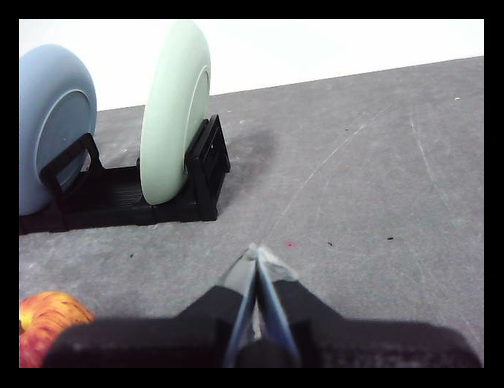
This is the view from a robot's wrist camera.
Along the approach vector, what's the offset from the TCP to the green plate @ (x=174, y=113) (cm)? 17.0 cm.
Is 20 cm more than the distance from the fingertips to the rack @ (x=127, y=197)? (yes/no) No.
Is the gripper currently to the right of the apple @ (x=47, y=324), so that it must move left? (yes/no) Yes.
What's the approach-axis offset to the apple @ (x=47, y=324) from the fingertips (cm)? 3.8 cm.
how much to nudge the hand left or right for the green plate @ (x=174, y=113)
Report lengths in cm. Left by 7.0 cm.
